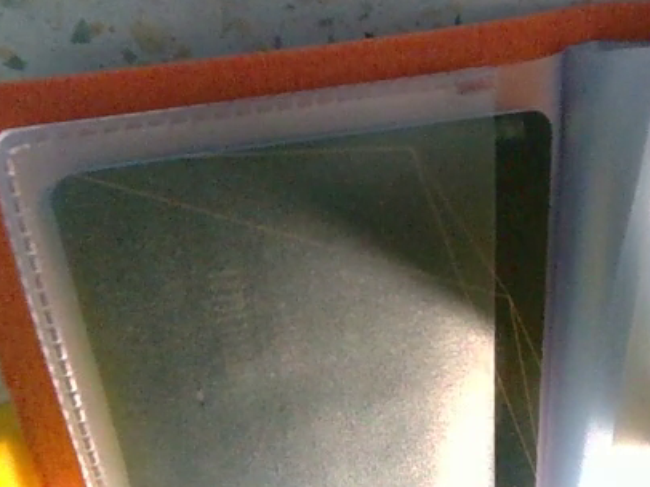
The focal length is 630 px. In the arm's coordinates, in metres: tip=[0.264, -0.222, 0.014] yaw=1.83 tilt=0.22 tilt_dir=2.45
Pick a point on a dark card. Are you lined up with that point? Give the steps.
Dark card: at (293, 342)
Spot straight below the gripper: (381, 426)
Error right in the picture ≈ -0.012 m
Error up in the picture ≈ 0.020 m
Picture right, in the arm's axes = (cos(yaw), sin(yaw)) = (cos(1.83), sin(1.83)) = (-0.256, 0.967)
Picture up, in the arm's axes = (-sin(yaw), cos(yaw)) = (-0.967, -0.256)
Move = error right × picture right + error up × picture up = -0.012 × (-0.256, 0.967) + 0.020 × (-0.967, -0.256) = (-0.016, -0.017) m
Target = tip + move = (0.264, -0.222) + (-0.016, -0.017) = (0.248, -0.239) m
Length of the move = √((-0.016)² + (-0.017)²) = 0.023 m
Lined up (within 0.02 m)? 0.023 ≥ 0.02, so no
